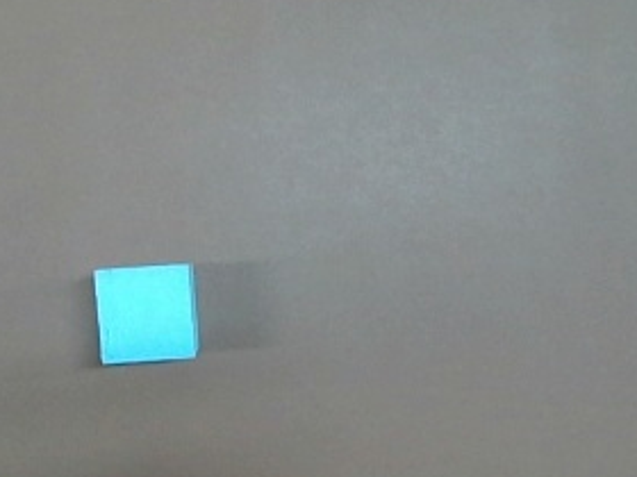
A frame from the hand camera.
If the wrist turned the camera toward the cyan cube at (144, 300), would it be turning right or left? left
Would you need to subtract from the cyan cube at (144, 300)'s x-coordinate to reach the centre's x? no
